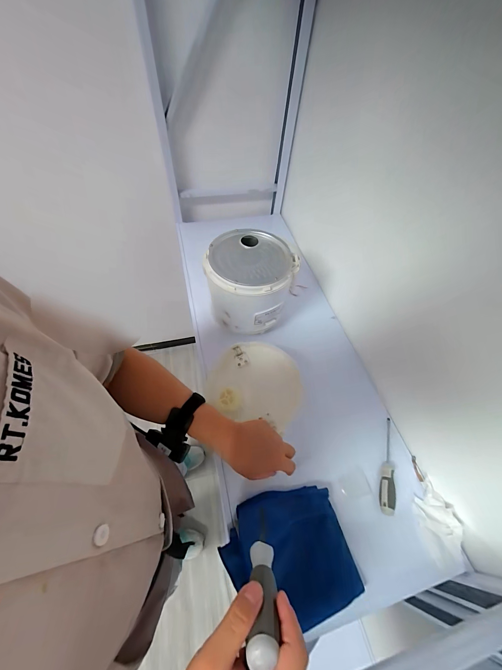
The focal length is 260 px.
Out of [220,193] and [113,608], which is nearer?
[113,608]

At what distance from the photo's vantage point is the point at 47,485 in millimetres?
193

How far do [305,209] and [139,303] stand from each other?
106.5 cm

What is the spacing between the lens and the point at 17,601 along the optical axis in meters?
0.161

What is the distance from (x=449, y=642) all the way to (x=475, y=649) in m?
0.033

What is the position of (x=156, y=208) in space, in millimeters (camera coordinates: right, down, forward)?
(-395, -530, 1083)

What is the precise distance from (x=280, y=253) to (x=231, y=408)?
36.5 cm

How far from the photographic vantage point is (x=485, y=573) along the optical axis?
44.3cm

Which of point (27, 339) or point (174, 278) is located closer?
point (27, 339)

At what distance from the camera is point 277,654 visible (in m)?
0.202

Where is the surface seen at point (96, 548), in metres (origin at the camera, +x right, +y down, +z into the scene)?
(-0.133, 0.184, 0.223)

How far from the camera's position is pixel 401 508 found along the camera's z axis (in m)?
0.491

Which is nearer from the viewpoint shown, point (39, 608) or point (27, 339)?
point (39, 608)

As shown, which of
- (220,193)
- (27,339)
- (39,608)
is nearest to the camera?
(39,608)

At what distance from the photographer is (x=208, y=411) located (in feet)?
1.392

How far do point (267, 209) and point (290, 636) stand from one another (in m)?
1.084

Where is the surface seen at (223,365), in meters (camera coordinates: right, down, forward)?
(-0.067, 0.073, 0.623)

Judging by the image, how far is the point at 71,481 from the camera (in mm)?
213

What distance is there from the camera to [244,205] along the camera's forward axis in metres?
1.008

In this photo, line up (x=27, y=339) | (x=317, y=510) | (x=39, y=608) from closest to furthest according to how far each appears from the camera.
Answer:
(x=39, y=608)
(x=27, y=339)
(x=317, y=510)

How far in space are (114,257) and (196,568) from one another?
149.1cm

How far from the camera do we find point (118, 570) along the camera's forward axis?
244mm

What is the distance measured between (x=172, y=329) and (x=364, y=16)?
147.8cm
